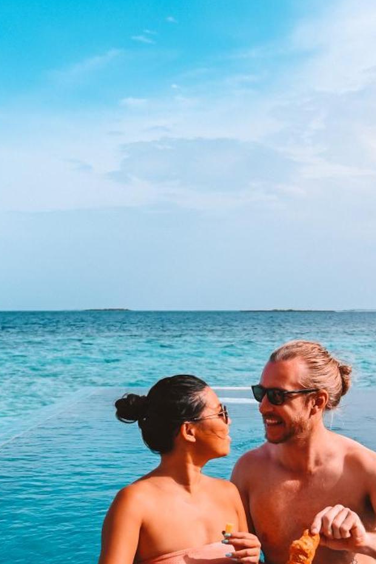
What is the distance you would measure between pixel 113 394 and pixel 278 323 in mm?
56322

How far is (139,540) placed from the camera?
3.05 metres

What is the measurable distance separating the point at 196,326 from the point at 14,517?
192 ft

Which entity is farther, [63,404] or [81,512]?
[63,404]

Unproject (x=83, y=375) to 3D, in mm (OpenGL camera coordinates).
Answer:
(-3160, -2888, -22562)

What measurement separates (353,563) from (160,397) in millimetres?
1351

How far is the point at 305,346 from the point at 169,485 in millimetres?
897

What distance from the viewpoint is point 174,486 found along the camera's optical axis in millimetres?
3113

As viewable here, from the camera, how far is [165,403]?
306cm

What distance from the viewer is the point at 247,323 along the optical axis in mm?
71421

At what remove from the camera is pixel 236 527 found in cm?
337

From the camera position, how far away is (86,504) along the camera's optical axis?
24.1 feet

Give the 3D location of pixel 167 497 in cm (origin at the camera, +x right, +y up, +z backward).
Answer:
(-9, -92, -305)

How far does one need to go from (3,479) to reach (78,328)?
178ft

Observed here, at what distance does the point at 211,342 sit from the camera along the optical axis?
4042 cm

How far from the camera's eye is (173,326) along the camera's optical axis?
2637 inches

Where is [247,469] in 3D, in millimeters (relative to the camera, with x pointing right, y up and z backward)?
(311, -990, -3773)

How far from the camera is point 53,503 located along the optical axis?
7.37 m

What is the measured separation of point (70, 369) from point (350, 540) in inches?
892
